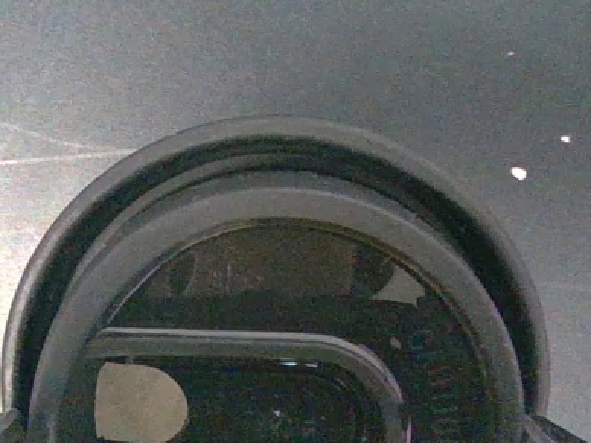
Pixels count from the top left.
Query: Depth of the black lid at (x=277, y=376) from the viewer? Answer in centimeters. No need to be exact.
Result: about 9 cm
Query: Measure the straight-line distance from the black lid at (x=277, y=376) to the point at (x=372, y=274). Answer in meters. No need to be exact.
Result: about 0.02 m
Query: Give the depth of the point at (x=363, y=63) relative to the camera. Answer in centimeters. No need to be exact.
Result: about 18 cm
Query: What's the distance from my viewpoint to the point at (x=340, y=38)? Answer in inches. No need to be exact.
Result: about 7 in
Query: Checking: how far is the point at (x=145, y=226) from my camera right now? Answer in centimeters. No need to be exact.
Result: about 8 cm
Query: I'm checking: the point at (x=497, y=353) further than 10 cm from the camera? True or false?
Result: false
